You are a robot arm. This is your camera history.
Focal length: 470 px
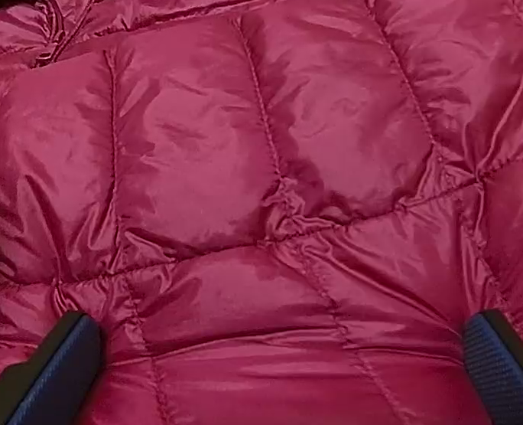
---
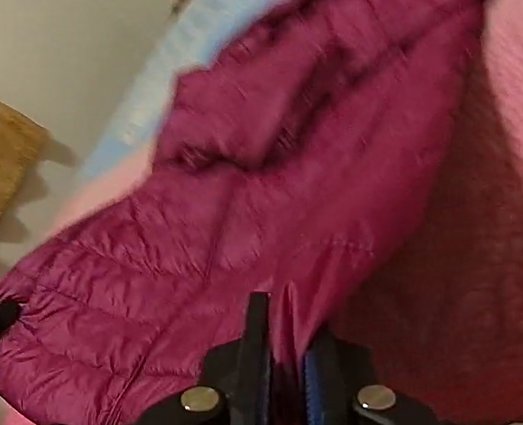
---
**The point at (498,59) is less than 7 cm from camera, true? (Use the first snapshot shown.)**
No

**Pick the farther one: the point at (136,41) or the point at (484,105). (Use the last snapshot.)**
point at (136,41)

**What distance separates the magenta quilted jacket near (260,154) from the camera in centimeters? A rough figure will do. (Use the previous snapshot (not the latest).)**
13

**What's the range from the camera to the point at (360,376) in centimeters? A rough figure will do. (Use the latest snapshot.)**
9

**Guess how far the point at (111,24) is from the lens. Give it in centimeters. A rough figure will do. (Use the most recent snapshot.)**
243

